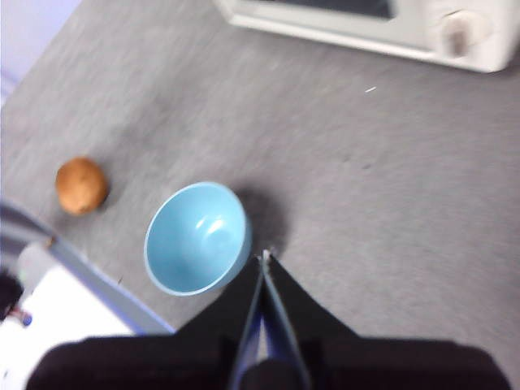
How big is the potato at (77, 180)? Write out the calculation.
True span ~ 7.6 cm
Endpoints: (68, 162), (92, 210)
Span in pixels = sqrt((92 - 68)**2 + (210 - 162)**2) = 54 px
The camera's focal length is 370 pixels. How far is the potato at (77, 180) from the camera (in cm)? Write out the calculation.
Distance from the camera = focal length * true span / span in pixels = 370 * 7.6 / 54 = 52.1 cm
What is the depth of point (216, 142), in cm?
49.1
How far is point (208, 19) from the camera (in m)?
0.606
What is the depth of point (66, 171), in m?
0.503
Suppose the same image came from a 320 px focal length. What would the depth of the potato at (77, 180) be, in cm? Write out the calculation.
Distance from the camera = focal length * true span / span in pixels = 320 * 7.6 / 54 = 45.0 cm
